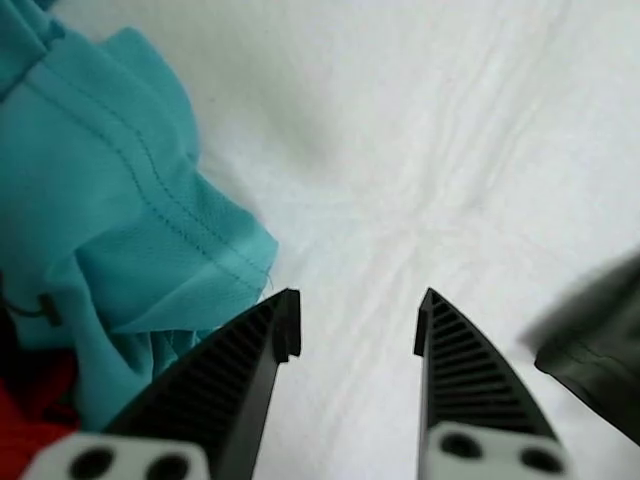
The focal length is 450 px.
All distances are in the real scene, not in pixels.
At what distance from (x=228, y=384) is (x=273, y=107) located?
0.298 ft

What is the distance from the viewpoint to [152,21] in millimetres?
137

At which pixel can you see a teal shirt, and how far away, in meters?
[109,200], 0.114 meters

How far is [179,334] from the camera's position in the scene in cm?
16.8

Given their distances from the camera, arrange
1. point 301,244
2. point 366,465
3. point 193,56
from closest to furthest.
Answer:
point 193,56 → point 301,244 → point 366,465

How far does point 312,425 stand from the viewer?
0.205m

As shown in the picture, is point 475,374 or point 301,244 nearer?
point 475,374

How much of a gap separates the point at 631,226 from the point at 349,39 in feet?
0.403

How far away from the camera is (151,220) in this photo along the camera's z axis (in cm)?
12.9

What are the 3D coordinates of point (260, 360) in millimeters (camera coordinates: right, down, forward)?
(-13, 27, 103)

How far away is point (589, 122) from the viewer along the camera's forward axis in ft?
0.494

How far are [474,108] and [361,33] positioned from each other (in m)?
0.044

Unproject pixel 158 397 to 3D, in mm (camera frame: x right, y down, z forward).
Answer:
(-31, 31, 89)

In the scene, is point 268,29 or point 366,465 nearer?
point 268,29

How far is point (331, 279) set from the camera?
6.84 inches

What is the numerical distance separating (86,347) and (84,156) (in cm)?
5.1

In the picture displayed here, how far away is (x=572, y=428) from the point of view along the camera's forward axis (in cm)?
20.7

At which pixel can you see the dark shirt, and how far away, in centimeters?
(595, 349), 17.9 centimeters

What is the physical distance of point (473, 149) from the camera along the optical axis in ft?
0.504
